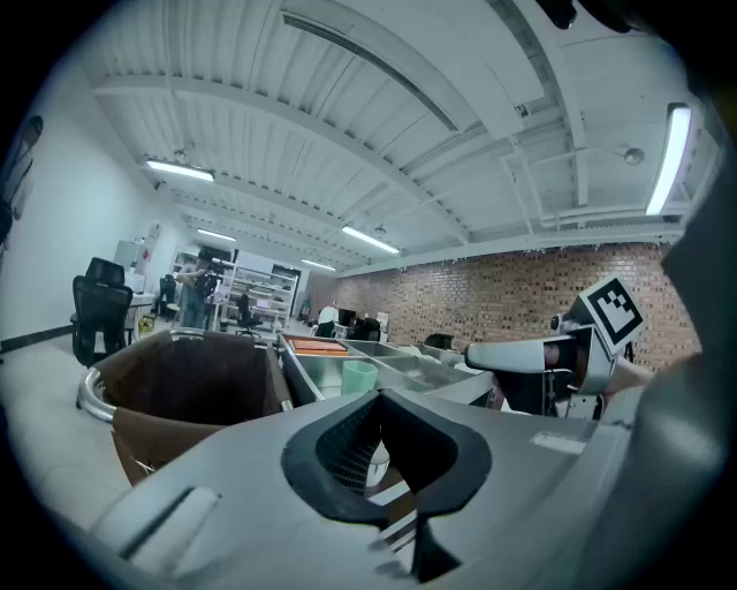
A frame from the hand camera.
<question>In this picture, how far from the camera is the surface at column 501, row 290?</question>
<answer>7.1ft.</answer>
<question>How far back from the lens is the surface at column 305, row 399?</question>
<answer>0.7ft.</answer>
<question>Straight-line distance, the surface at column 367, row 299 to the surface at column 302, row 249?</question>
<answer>7.6ft.</answer>
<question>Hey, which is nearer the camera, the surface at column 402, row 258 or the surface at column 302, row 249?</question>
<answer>The surface at column 402, row 258.</answer>
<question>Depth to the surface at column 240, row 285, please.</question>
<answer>12.9ft.</answer>
